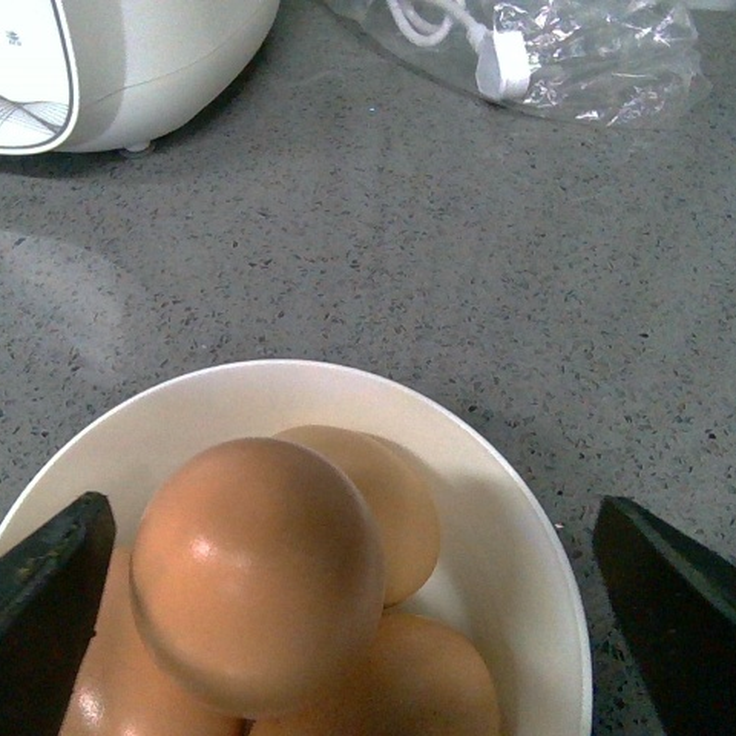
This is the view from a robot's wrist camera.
<question>in the image, relative to the bowl seen at (502, 586), is the egg seen at (259, 563) left or right?
A) left
B) right</question>
<answer>A) left</answer>
<question>would the egg seen at (259, 563) travel farther from the camera or closer to it on its way to the bowl seen at (502, 586)?
A) farther
B) closer</question>
<answer>A) farther</answer>
